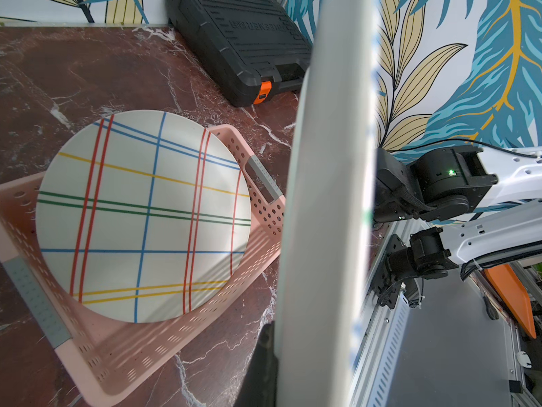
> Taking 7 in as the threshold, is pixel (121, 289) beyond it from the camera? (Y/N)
Y
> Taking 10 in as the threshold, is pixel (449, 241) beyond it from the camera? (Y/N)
Y
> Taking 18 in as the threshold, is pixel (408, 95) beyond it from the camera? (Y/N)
Y
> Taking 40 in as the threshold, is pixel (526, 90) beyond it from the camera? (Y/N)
N
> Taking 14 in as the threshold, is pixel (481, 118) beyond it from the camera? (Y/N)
Y
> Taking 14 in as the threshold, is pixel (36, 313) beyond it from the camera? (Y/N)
N
